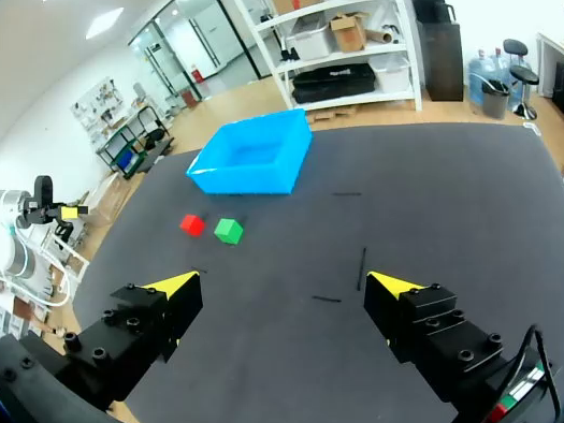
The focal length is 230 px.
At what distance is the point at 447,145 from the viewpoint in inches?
12.11

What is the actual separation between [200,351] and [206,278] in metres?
0.125

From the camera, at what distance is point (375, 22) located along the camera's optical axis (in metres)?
1.242

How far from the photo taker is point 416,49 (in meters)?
1.310

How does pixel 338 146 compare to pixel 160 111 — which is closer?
pixel 338 146

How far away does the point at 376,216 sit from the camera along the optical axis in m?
0.297

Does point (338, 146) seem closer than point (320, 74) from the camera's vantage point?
Yes

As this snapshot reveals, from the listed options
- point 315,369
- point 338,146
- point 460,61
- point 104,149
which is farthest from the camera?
point 104,149

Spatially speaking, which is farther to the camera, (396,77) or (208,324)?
(396,77)

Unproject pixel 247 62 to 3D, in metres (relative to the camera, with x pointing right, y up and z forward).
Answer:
(-0.597, 2.447, 3.155)

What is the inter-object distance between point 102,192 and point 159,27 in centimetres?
321.8

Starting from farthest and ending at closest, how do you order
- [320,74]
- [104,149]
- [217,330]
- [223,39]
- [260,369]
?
[104,149] > [223,39] > [320,74] > [217,330] > [260,369]

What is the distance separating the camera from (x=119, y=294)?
0.226 ft

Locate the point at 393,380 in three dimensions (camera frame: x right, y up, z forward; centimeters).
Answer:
(11.2, -17.9, 16.6)

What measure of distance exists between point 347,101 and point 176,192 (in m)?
1.587

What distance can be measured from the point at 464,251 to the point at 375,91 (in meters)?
1.746

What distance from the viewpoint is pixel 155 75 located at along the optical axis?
142.05 inches

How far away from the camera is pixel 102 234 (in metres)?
2.378

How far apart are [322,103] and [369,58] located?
0.603 meters

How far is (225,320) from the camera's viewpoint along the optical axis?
0.293 metres

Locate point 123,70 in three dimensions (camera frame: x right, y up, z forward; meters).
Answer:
(-3.504, 2.964, 3.293)

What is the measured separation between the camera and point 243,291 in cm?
31.2

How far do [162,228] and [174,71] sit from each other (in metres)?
4.438
